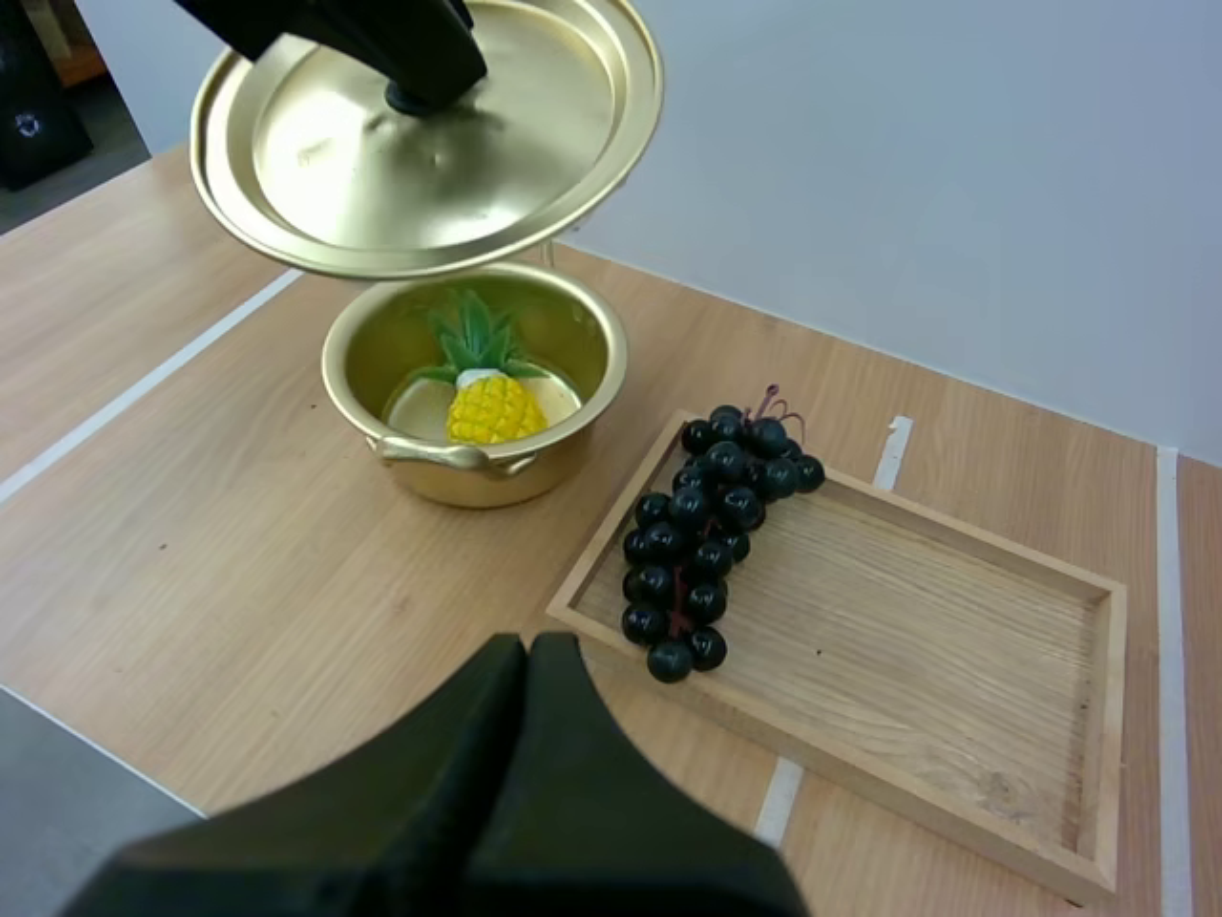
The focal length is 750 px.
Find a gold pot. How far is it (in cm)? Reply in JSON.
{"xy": [569, 333], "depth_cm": 46.0}
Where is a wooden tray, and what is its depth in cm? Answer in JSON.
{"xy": [927, 660], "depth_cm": 37.2}
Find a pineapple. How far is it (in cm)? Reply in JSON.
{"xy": [493, 409], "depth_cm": 40.7}
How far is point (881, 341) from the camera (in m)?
0.535
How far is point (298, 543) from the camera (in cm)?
40.8
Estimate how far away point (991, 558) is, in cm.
40.9
